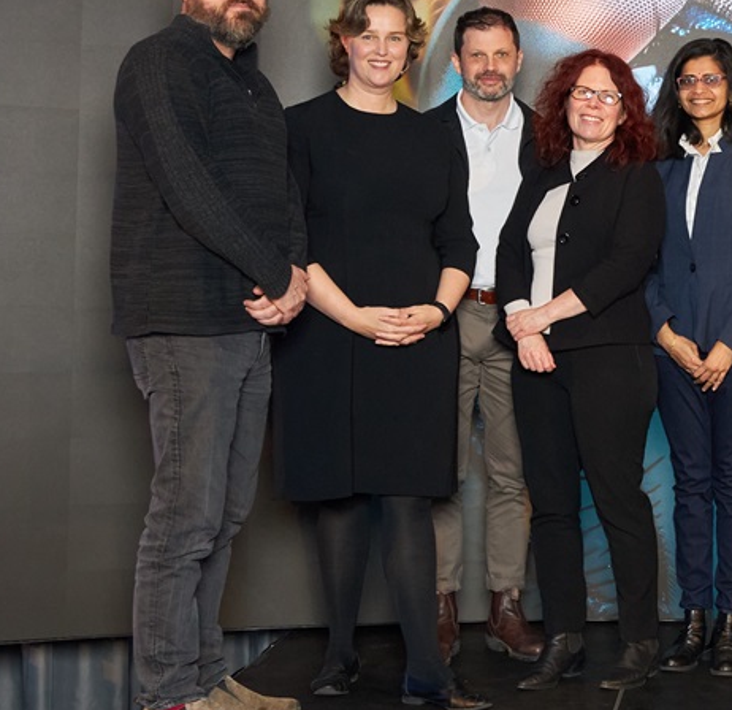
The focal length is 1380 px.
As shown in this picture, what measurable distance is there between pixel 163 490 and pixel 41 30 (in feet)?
4.44

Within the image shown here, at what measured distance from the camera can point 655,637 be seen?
9.88ft

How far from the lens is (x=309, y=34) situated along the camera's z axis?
3.49m

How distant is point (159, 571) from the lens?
253 centimetres

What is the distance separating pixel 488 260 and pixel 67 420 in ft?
3.61

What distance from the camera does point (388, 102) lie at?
2.90 metres

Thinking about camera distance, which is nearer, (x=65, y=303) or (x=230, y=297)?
(x=230, y=297)

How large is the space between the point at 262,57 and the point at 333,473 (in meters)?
1.22

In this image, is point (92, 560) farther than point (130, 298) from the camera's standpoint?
Yes

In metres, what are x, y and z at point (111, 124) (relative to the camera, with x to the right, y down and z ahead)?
(-0.62, -0.56, 3.37)

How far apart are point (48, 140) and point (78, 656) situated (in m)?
1.31

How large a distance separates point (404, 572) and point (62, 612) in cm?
106

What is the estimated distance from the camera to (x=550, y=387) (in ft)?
9.67

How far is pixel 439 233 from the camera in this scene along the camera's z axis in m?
2.94

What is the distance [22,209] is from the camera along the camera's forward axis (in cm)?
334

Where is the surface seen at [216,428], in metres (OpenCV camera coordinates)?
(-0.27, 0.13, 2.53)

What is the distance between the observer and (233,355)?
2.55 meters

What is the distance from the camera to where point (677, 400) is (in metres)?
3.14

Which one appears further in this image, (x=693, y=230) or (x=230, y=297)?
(x=693, y=230)

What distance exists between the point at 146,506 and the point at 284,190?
1.11 m

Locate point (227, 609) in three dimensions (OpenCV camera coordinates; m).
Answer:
(-0.35, 0.64, 3.56)
